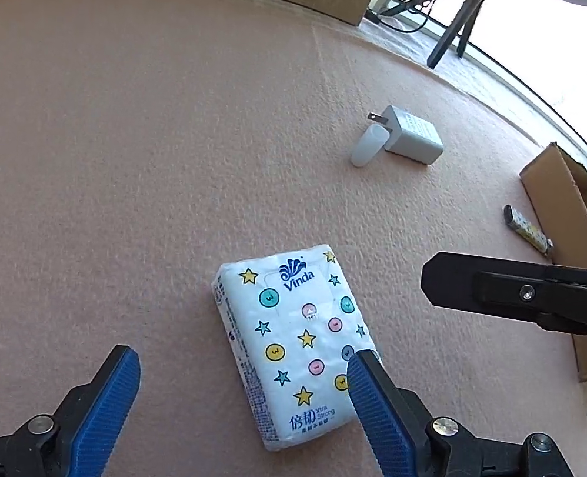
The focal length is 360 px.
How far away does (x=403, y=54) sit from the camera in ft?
1.363

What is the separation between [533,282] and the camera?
9.4 cm

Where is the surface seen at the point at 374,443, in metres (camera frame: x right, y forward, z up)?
(0.024, 0.088, -0.056)

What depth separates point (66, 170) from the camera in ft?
0.515

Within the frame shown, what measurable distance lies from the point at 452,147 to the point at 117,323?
324mm

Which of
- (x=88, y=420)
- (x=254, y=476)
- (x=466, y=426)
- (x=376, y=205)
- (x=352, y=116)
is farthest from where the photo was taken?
(x=352, y=116)

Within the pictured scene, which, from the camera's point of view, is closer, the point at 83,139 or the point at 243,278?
the point at 243,278

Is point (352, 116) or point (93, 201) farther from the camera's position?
point (352, 116)

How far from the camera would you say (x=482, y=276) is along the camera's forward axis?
109 mm

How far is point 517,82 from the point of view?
64.0 cm

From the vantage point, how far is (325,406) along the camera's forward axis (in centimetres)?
12.5

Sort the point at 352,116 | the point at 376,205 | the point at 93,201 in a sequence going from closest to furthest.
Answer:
the point at 93,201, the point at 376,205, the point at 352,116

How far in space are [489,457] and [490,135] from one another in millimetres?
434

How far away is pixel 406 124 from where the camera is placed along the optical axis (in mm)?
260

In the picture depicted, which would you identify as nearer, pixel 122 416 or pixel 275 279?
pixel 122 416

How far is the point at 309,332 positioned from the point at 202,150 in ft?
0.394

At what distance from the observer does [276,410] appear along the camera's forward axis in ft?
0.389

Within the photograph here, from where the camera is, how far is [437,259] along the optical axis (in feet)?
0.401

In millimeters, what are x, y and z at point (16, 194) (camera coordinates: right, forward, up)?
(-134, 139, 23)

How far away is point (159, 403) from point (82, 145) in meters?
0.139

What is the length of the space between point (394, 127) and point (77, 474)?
10.89 inches

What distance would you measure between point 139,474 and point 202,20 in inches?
13.15

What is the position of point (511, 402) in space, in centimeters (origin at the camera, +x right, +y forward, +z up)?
(15.7, 20.2, -11.0)
